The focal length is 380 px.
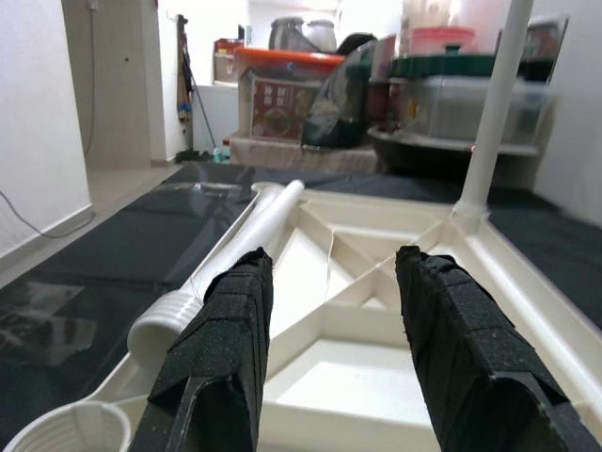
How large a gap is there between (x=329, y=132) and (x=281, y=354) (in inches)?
40.26

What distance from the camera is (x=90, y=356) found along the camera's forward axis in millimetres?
280

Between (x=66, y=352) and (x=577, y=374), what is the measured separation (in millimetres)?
366

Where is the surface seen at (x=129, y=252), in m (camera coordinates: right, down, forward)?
(-0.198, 0.033, 0.435)

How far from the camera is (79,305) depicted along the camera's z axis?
335 millimetres

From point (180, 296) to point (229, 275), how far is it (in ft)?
0.51

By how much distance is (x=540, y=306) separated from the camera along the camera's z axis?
344 millimetres

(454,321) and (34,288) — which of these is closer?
(454,321)

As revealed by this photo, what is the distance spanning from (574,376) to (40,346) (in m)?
0.39

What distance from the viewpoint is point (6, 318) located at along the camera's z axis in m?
0.31

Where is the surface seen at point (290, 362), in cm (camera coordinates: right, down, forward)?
(-0.9, 9.5, 26.3)

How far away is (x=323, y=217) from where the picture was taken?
21.78 inches

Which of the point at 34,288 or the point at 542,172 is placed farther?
the point at 542,172

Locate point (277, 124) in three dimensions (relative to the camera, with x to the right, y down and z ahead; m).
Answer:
(-0.079, -0.319, 1.227)

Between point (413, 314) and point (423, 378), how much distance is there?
0.01 meters

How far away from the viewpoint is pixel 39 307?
0.33 m

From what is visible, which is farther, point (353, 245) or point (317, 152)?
point (317, 152)

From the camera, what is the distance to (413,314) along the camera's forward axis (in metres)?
0.09

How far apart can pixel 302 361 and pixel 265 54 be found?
110.5cm

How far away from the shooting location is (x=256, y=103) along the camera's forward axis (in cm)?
121.0

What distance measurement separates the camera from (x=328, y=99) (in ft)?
3.91

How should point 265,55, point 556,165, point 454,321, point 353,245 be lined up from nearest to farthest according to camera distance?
point 454,321
point 353,245
point 556,165
point 265,55

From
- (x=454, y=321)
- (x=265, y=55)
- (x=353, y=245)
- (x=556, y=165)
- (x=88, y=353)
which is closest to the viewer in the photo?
(x=454, y=321)
